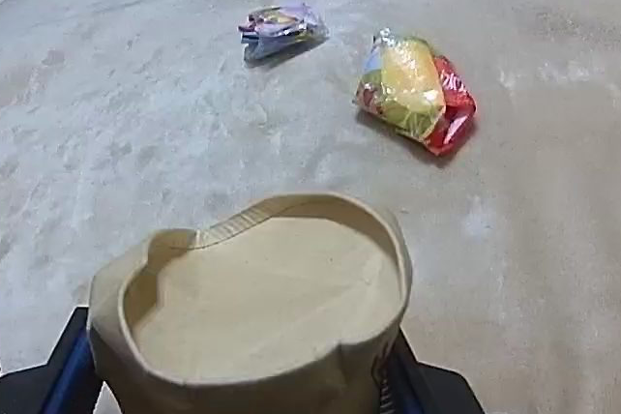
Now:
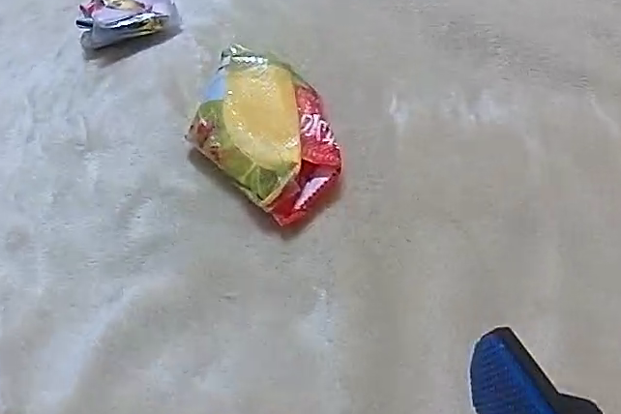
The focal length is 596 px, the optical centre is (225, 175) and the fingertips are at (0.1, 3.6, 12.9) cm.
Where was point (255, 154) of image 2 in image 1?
[410, 104]
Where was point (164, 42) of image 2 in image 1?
[316, 47]
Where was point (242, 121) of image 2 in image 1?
[397, 82]
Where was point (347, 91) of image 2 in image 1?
[467, 70]
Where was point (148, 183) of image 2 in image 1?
[326, 142]
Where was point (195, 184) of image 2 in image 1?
[364, 137]
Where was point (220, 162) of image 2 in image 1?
[383, 114]
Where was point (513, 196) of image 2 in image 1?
[605, 122]
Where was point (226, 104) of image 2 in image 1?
[383, 72]
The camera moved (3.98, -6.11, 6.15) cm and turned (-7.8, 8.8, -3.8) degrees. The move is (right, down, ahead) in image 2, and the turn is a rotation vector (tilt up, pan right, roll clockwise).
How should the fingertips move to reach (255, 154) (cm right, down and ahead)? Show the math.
Same point in image 1: (410, 104)
Lens distortion: small
With the camera's turn undone = (410, 104) rotated by (7.8, -8.8, 3.8) degrees = (323, 33)
Parallax in y = 33 − 154 = -121 px
Pixels from centre = 33 − 175 = -142 px
Depth = (focal length × move down − pixels from centre × move ahead) ÷ parallax = (596 × (-6.11) − (-142) × 6.15) ÷ (-121) = (-3641.56 − (-873.3)) ÷ (-121) = -2768.26 ÷ (-121) = 22.9 cm
Right of the camera = (x − centre x) × depth ÷ focal length = (255 − 225) × 22.9 ÷ 596 = 1.2 cm
Down from the camera = (y − centre y) × depth ÷ focal length = (154 − 175) × 22.9 ÷ 596 = -0.8 cm
Offset = (right, down, depth) − fingertips = (1.2, -0.8, 22.9) − (0.1, 3.6, 12.9) = (1.1, -4.4, 10.0) cm
Is that point where the fingertips would close? no
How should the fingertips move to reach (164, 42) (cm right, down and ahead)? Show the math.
Same point in image 1: (316, 47)
Lens distortion: small
With the camera's turn undone = (316, 47) rotated by (7.8, -8.8, 3.8) degrees = (237, -35)
Parallax in y = -35 − 42 = -77 px
Pixels from centre = -35 − 175 = -210 px
Depth = (focal length × move down − pixels from centre × move ahead) ÷ parallax = (596 × (-6.11) − (-210) × 6.15) ÷ (-77) = (-3641.56 − (-1291.5)) ÷ (-77) = -2350.06 ÷ (-77) = 30.5 cm
Right of the camera ≈ -3.2 cm
Down from the camera ≈ -7.0 cm
Offset = (right, down, depth) − fingertips = (-3.2, -7.0, 30.5) − (0.1, 3.6, 12.9) = (-3.3, -10.6, 17.6) cm
Is that point where the fingertips would close? no
